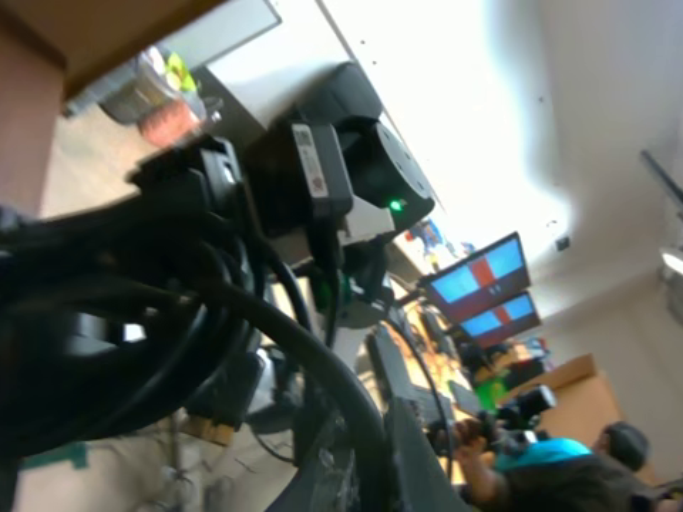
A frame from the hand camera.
In the comparison between pixel 268,181 and pixel 255,33, the closer to the camera is pixel 268,181.
Looking through the camera, pixel 353,104 is about 268 cm away.
The distance from the camera to pixel 601,218 comes out to 411 cm.
The image puts pixel 446,59 at a depth of 265 cm.
Measured point to point, pixel 255,33 and pixel 446,59 are 108 cm apart.
The camera is separated from pixel 434,316 by 219 cm.
